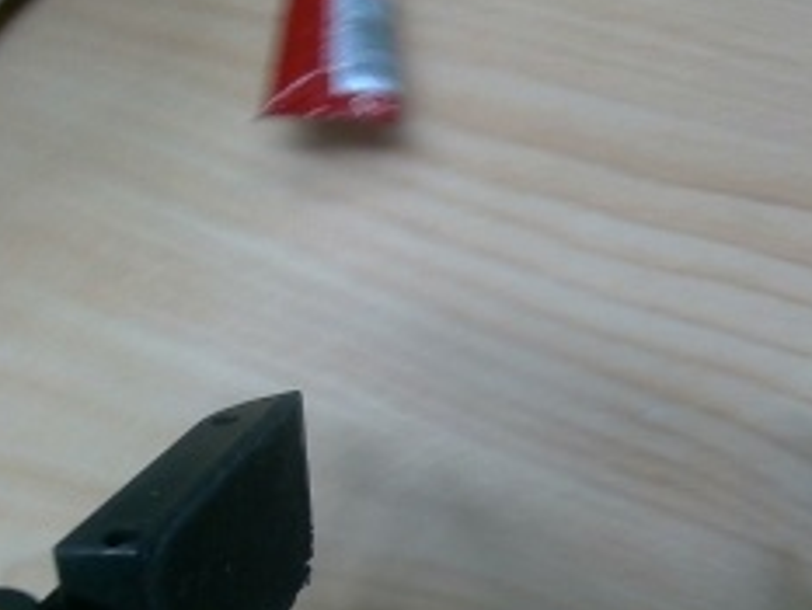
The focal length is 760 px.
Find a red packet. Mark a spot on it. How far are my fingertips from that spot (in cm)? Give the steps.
Where the fingertips would meet: at (584, 462), depth: about 11.2 cm
Red packet: at (339, 81), depth: about 14.5 cm
Forward = object depth - fingertip depth = 14.5 - 11.2 = 3.3 cm
Right of the fingertips: about -4.4 cm
Down from the fingertips: about -7.1 cm
Total distance = sqrt(forward^2 + right^2 + down^2) = sqrt(3.3^2 + (-4.4)^2 + (-7.1)^2) = 9.0 cm
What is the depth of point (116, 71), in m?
0.168
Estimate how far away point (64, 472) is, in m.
0.122
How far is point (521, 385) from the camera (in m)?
0.128
